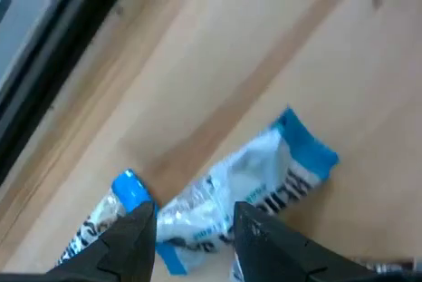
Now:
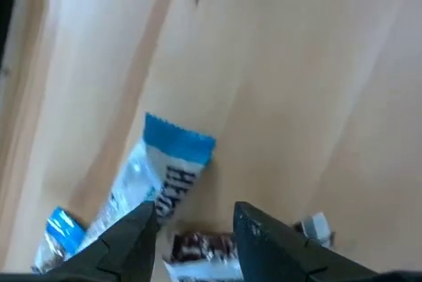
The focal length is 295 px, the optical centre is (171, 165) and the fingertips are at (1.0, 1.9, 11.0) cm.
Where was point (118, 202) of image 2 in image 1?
[215, 188]
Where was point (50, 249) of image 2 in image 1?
[111, 209]
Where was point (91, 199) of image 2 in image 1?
[170, 174]
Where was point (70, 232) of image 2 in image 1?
[138, 200]
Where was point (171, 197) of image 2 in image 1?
[281, 201]
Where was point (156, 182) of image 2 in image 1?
[271, 182]
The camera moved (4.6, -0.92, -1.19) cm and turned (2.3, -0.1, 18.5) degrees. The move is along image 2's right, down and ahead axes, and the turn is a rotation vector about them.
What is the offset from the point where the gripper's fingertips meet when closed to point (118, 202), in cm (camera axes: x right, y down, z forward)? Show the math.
In image 1: (215, 188)
Lens distortion: small
Without the rotation = (215, 188) rotated by (-2.3, 0.1, -18.5) degrees = (223, 184)
Disparity in x = 223 − 118 = 105 px
Pixels from centre = 223 − 171 = 52 px
Depth = (focal length × move right − pixels from centre × move ahead) / disparity = (295 × 4.6 − 52 × (-1.19)) / 105 = (1357 − (-61.88)) / 105 = 1418.88 / 105 = 13.5 cm
Right of the camera = (x − centre x) × depth / focal length = (118 − 171) × 13.5 / 295 = -2.4 cm
Down from the camera = (y − centre y) × depth / focal length = (202 − 165) × 13.5 / 295 = 1.7 cm
From the fingertips = (right, down, depth) − fingertips = (-2.4, 1.7, 13.5) − (1.0, 1.9, 11.0) = (-3.4, -0.2, 2.5) cm
If I closed now, would that point be between the fingertips? no
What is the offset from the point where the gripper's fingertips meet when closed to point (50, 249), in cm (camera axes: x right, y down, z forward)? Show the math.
In image 1: (111, 209)
Lens distortion: small
Without the rotation = (111, 209) rotated by (-2.3, 0.1, -18.5) degrees = (130, 238)
Disparity in x = 130 − 50 = 80 px
Pixels from centre = 130 − 171 = -41 px
Depth = (focal length × move right − pixels from centre × move ahead) / disparity = (295 × 4.6 − (-41) × (-1.19)) / 80 = (1357 − 48.79) / 80 = 1308.21 / 80 = 16.4 cm
Right of the camera = (x − centre x) × depth / focal length = (50 − 171) × 16.4 / 295 = -6.7 cm
Down from the camera = (y − centre y) × depth / focal length = (249 − 165) × 16.4 / 295 = 4.7 cm
From the fingertips = (right, down, depth) − fingertips = (-6.7, 4.7, 16.4) − (1.0, 1.9, 11.0) = (-7.7, 2.8, 5.4) cm
If I closed now, would that point be between the fingertips? no
